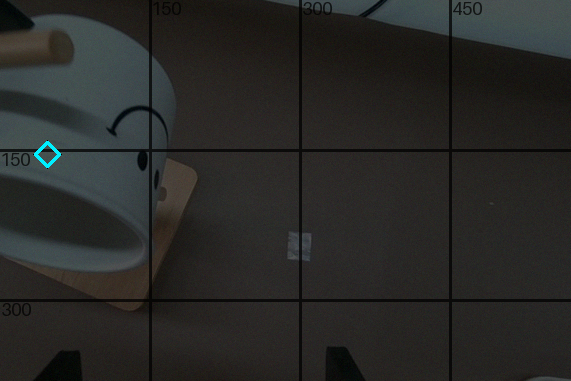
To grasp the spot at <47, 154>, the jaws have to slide left.
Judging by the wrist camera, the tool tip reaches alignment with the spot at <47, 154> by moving up.
